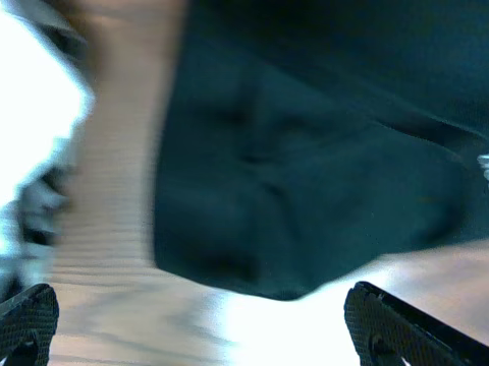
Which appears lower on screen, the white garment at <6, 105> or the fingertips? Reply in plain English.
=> The fingertips are lower in the image.
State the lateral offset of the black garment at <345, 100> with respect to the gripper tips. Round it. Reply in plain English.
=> Close to 8 cm right.
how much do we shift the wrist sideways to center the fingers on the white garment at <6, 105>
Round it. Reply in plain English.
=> About 9 cm left, I think.
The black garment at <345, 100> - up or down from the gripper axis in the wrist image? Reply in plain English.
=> Shift up, then it points at the black garment at <345, 100>.
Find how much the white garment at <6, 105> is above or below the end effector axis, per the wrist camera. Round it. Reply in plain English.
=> Estimate: 4 cm up.
